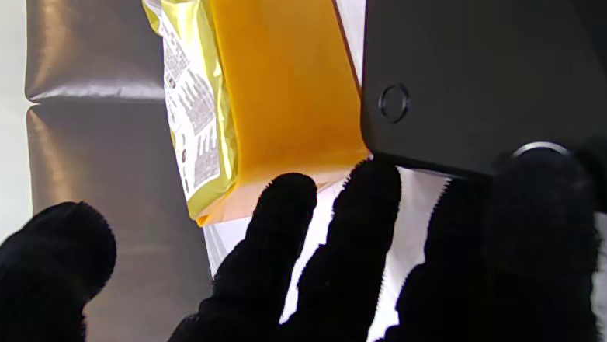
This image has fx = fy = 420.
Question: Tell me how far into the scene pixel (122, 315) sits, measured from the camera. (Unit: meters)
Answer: About 0.436 m

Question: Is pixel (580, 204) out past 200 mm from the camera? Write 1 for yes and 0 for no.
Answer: 0

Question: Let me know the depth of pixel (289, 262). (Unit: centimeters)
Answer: About 12.3 cm

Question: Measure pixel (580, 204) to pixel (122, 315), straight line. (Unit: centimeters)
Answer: About 46.2 cm

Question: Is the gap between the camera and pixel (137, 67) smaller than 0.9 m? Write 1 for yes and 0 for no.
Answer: 1

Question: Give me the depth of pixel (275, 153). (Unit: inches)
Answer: About 6.1 in

